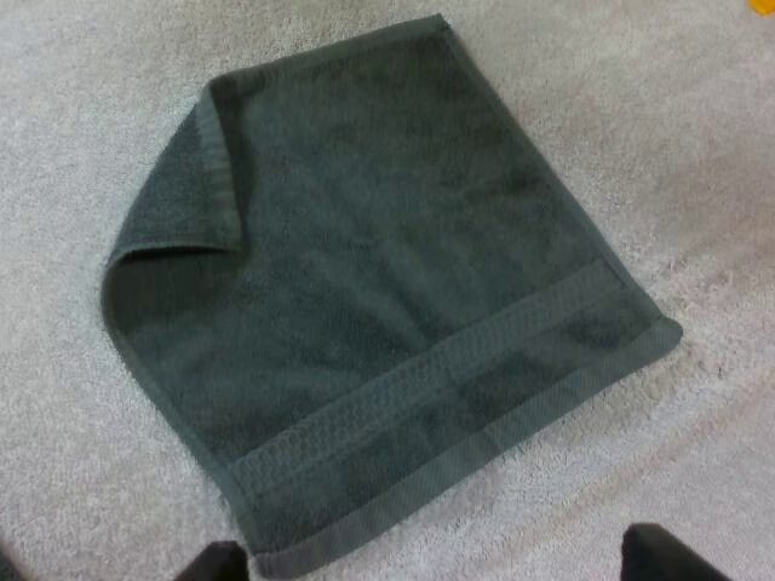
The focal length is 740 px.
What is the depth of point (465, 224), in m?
0.421
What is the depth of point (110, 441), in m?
0.343
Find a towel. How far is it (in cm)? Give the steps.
Position in the image: (374, 304)
Endpoints: (229, 74), (481, 466)
Span in the image = sqrt((481 - 229)**2 + (466 - 74)**2) = 466 px
Physical span ~ 25.6 cm
Distance from the camera = focal length * physical span / span in the image = 740 * 25.6 / 466 = 40.7 cm
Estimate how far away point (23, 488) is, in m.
0.329
